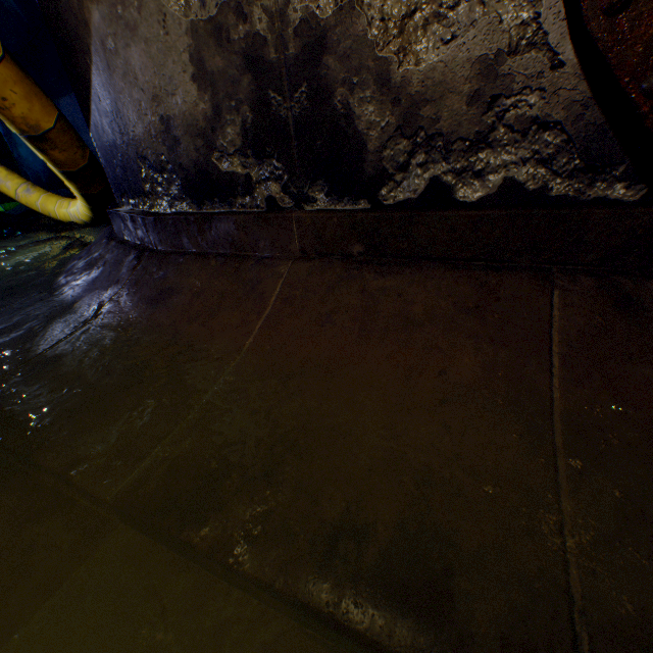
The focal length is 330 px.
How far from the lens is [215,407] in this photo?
1.32 meters

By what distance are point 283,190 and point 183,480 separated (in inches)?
60.3

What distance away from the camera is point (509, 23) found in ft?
3.87

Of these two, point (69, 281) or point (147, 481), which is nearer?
point (147, 481)

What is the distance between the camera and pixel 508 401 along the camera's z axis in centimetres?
111

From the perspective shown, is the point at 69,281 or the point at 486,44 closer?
the point at 486,44

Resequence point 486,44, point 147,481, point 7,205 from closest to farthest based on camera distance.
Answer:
point 147,481 < point 486,44 < point 7,205

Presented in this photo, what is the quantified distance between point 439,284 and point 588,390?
665 millimetres

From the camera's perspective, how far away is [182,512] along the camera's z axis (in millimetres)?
967

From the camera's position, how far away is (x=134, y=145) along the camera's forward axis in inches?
86.2

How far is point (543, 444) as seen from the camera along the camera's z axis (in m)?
0.98

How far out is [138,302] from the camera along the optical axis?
2045mm

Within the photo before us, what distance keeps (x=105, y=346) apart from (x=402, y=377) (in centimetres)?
161

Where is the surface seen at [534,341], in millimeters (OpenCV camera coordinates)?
(776, 55, 1220)

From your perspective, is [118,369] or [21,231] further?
[21,231]

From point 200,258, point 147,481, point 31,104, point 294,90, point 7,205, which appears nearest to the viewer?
point 147,481

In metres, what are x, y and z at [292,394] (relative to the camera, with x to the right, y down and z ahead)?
(-0.14, 0.27, 1.30)

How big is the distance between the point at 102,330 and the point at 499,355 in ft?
6.93

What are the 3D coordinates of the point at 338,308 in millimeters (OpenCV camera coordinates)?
(56, -86, 1569)

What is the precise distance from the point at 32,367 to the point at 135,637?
5.06 ft

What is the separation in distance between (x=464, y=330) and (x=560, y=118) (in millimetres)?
877

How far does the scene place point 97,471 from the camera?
1128 millimetres

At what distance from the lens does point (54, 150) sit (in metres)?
2.99
